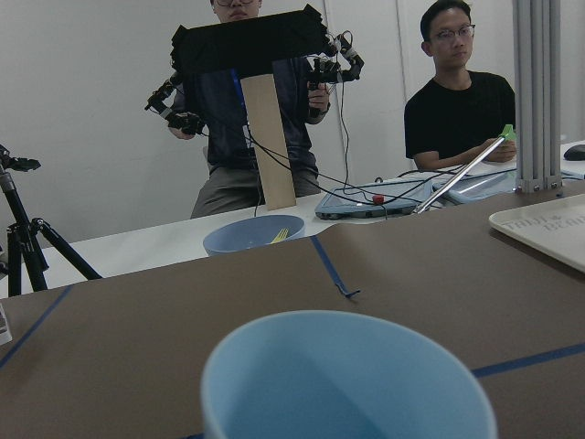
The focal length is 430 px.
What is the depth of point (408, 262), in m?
0.550
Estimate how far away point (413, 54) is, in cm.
251.7
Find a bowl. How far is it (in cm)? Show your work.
Pixel: (252, 232)
Edge pixels: (202, 243), (303, 221)
Span in the image = sqrt((303 - 202)^2 + (243 - 221)^2) = 103 px
Real span ≈ 19.6 cm
Distance = focal length * real span / span in the image = 430 * 19.6 / 103 = 81.8 cm
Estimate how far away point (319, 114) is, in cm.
151.6
